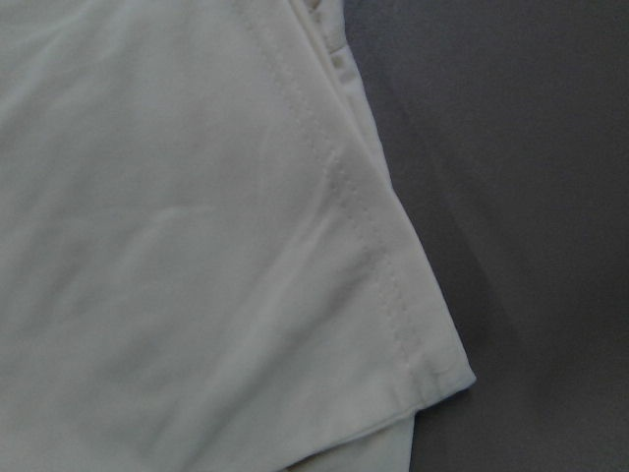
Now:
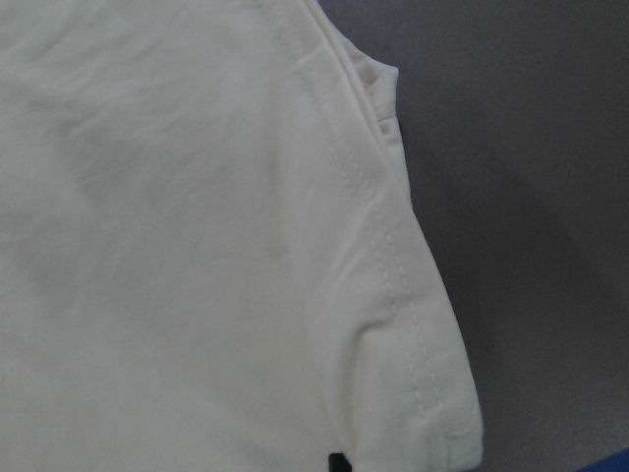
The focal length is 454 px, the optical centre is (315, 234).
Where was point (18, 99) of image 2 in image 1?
out of view
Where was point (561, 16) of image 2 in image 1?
out of view
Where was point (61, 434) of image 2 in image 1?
out of view
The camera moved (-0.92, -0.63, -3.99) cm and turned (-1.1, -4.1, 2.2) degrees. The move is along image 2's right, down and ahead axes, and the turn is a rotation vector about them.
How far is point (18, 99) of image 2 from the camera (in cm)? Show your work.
Match in image 1: out of view, so can't triangulate
Estimated depth ≈ 22.1 cm
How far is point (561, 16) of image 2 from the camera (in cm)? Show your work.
Match in image 1: out of view, so can't triangulate
Estimated depth ≈ 19.9 cm
